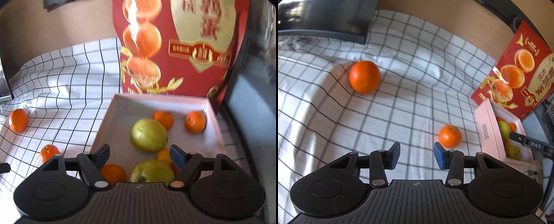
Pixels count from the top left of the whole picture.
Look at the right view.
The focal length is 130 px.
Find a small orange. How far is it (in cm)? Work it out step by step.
Position in the image: (449, 136)
Endpoints: (438, 131), (460, 142)
Span in pixels = √((460 - 438)² + (142 - 131)²) = 25 px
True span ≈ 4.9 cm
Depth = focal length × true span / span in pixels = 130 × 4.9 / 25 = 25.5 cm
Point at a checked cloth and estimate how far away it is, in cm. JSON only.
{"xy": [398, 112], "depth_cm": 27.6}
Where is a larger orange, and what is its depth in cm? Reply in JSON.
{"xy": [364, 77], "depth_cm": 22.7}
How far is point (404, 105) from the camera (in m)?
0.295
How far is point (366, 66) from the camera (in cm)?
23.1
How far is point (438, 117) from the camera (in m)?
0.312
